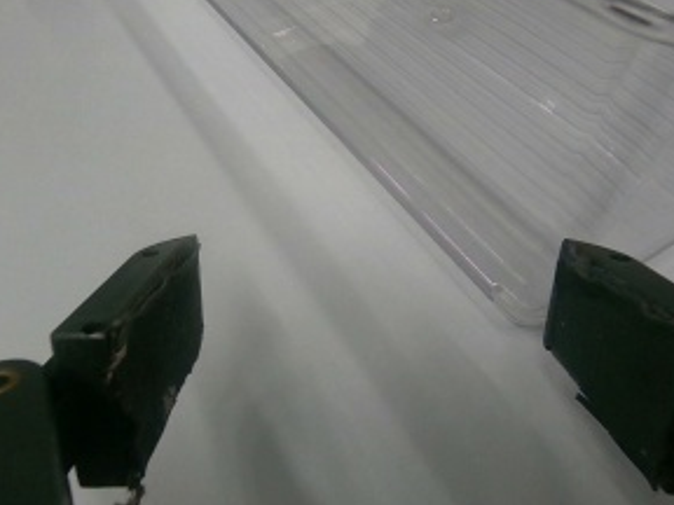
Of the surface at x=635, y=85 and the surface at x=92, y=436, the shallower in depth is the surface at x=92, y=436.
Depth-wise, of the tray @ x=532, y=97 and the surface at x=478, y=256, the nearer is the surface at x=478, y=256.
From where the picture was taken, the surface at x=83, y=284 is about 5 inches away.
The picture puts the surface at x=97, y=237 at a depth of 6 inches.
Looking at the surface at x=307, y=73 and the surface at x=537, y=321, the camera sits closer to the surface at x=537, y=321.
